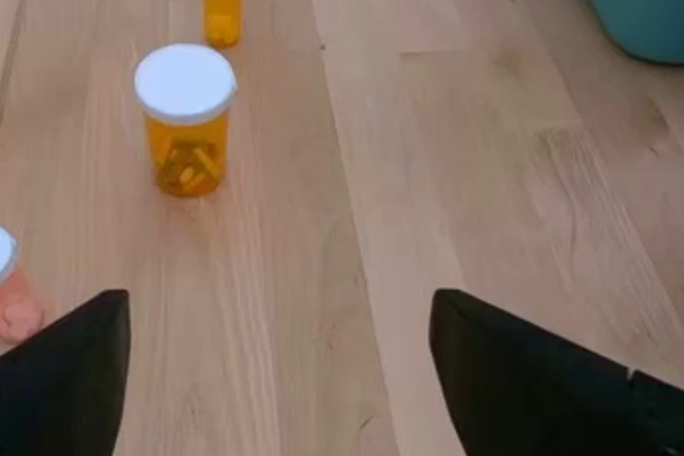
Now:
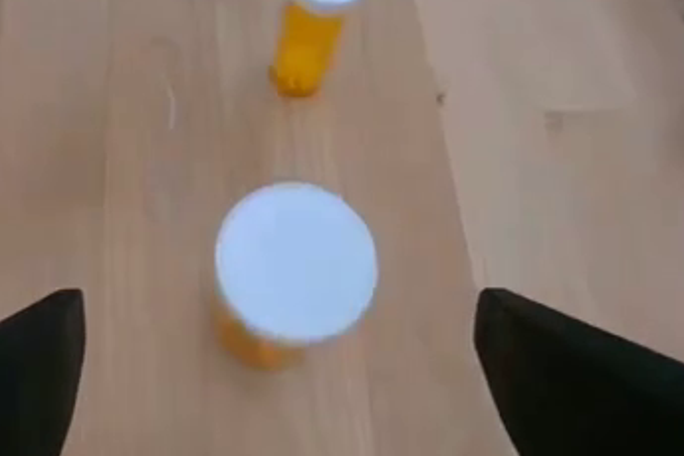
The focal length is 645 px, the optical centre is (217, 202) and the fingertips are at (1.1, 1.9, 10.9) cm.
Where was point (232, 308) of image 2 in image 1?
[144, 104]
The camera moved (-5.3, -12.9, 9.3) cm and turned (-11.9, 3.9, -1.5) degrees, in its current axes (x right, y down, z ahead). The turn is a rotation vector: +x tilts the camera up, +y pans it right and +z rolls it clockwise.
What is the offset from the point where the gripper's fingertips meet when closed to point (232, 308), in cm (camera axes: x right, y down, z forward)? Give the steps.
Match in image 1: (144, 104)
Lens distortion: small
Without the rotation = (144, 104) rotated by (11.9, -3.9, 1.5) degrees = (98, -44)
Disparity in y = -44 − 308 = -352 px
Pixels from centre = -44 − 202 = -246 px
Depth = (focal length × move down − pixels from centre × move ahead) / disparity = (645 × (-12.9) − (-246) × 9.3) / (-352) = (-8320.5 − (-2287.8)) / (-352) = -6032.7 / (-352) = 17.1 cm
Right of the camera = (x − centre x) × depth / focal length = (232 − 217) × 17.1 / 645 = 0.4 cm
Down from the camera = (y − centre y) × depth / focal length = (308 − 202) × 17.1 / 645 = 2.8 cm
Offset = (right, down, depth) − fingertips = (0.4, 2.8, 17.1) − (1.1, 1.9, 10.9) = (-0.7, 0.9, 6.2) cm
Between the fingers? no
